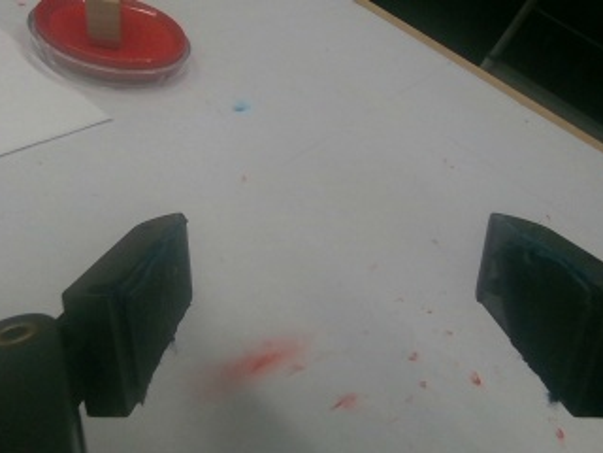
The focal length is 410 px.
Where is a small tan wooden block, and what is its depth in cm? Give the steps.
Location: (98, 27)
Endpoints: (88, 25), (120, 23)
Span in the image = sqrt((120 - 88)^2 + (25 - 23)^2) = 32 px
True span: about 1.5 cm
Depth = focal length * true span / span in the image = 410 * 1.5 / 32 = 19.2 cm
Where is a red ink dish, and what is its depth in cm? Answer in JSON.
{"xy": [149, 57], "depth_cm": 21.1}
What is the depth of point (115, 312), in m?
0.066
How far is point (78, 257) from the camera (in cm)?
14.2
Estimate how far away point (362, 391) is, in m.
0.143
